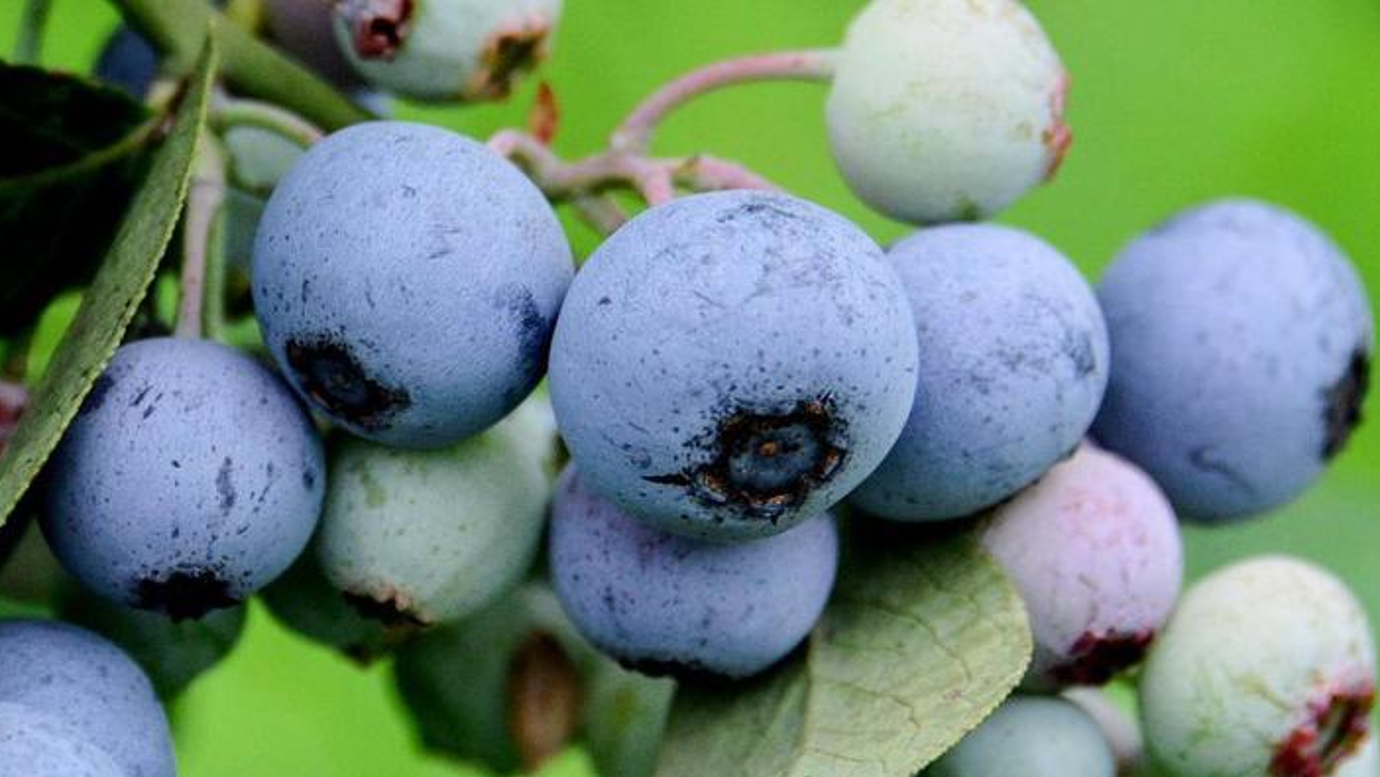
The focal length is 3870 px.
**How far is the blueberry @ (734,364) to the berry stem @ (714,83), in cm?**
4 centimetres.

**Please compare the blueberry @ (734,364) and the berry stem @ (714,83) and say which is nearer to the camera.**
The blueberry.

